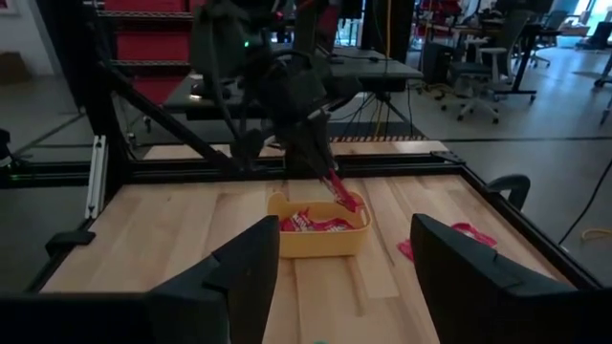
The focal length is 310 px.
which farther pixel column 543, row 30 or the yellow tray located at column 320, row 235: pixel column 543, row 30
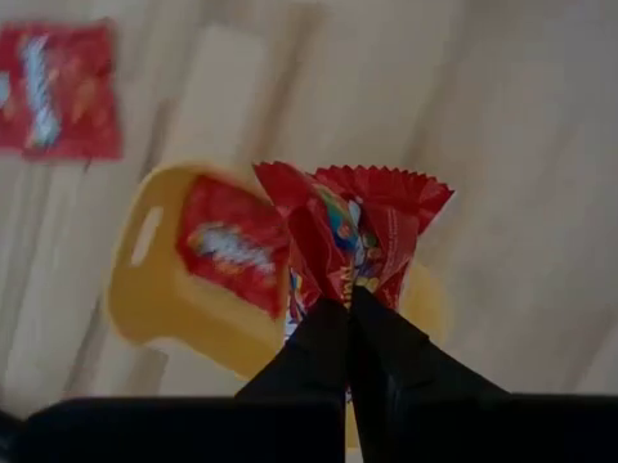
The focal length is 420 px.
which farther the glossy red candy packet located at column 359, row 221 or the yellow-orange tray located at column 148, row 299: yellow-orange tray
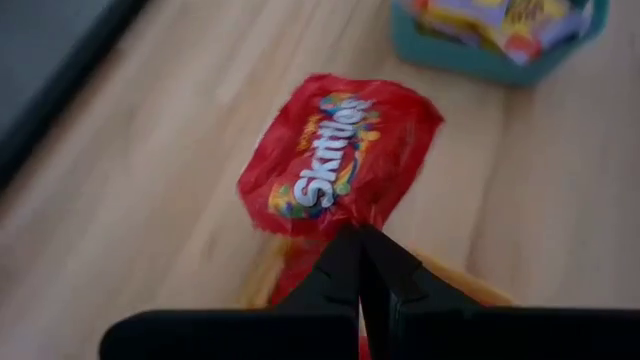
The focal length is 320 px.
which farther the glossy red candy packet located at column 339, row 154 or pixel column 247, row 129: pixel column 247, row 129
